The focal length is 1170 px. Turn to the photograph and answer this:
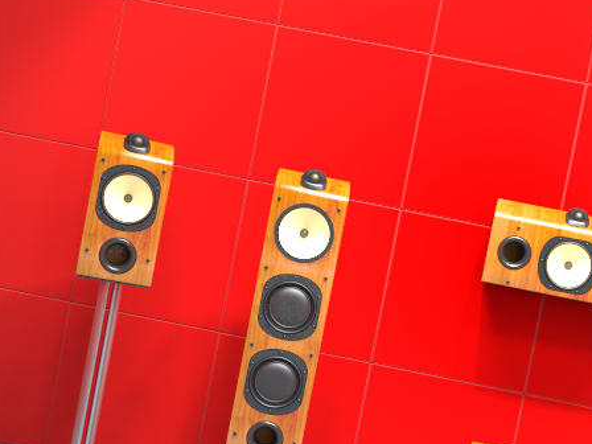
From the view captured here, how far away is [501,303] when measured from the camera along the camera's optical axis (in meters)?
3.66

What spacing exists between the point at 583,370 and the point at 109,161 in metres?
1.57

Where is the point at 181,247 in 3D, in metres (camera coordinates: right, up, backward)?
(-0.36, -0.09, -3.85)

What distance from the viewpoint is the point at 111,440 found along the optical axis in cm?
387

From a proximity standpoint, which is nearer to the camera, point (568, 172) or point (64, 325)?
point (568, 172)

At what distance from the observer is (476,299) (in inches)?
145

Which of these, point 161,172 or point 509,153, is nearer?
point 161,172

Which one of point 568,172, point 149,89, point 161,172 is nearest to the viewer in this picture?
point 161,172

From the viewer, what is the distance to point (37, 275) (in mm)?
3932

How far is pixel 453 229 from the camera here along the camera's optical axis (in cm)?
370

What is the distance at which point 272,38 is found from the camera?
382 centimetres

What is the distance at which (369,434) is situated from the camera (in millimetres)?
3724

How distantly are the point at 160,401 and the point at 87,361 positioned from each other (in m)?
0.54

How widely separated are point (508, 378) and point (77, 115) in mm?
1623

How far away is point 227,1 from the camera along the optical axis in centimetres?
385

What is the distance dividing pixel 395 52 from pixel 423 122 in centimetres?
24

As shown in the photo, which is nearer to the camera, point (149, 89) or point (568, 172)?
point (568, 172)

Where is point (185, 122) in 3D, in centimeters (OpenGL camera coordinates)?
(-35, 32, -386)

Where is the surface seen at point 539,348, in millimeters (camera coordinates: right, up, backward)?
(769, -398, -3636)

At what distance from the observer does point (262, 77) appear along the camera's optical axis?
3.82 meters

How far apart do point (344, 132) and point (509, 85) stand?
54 cm

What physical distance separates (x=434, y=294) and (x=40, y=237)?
1.29 meters

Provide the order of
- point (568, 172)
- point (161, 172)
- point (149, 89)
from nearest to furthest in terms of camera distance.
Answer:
point (161, 172) → point (568, 172) → point (149, 89)
